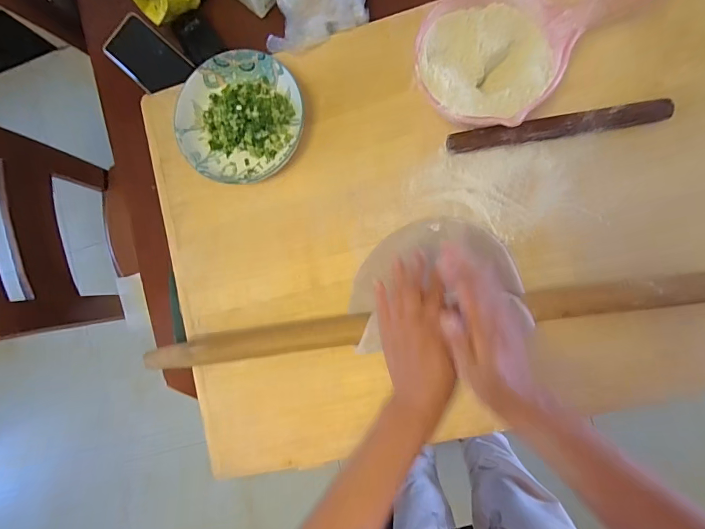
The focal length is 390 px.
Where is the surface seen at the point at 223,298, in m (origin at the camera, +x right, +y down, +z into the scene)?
(-0.177, 0.047, 0.533)

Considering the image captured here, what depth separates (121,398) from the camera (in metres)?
1.46

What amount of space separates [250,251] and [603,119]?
1.535 ft

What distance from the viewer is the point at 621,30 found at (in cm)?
46.5

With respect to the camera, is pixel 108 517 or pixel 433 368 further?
pixel 108 517

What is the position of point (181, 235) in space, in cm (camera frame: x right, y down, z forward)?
(-24.1, -4.1, 54.6)

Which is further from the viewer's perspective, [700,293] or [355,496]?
[700,293]

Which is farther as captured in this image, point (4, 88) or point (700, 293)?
point (4, 88)

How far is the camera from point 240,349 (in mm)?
482

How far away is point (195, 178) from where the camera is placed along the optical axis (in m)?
0.55

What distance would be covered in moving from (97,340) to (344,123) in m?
1.35

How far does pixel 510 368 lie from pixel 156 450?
5.134ft

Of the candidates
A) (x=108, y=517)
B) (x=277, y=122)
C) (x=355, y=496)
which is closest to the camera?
(x=355, y=496)

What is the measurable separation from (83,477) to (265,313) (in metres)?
1.45

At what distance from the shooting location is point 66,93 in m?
1.63

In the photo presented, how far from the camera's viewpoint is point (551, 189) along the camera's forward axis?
474 mm

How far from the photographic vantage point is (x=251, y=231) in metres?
0.54

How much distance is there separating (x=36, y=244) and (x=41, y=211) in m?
0.08

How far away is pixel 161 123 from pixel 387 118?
0.33m

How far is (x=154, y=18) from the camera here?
0.60 m

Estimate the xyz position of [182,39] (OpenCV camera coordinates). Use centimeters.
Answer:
(-26.0, -34.5, 59.1)

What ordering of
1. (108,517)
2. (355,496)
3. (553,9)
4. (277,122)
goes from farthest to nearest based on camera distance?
(108,517), (277,122), (553,9), (355,496)

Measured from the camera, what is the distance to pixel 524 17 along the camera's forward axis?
429 millimetres
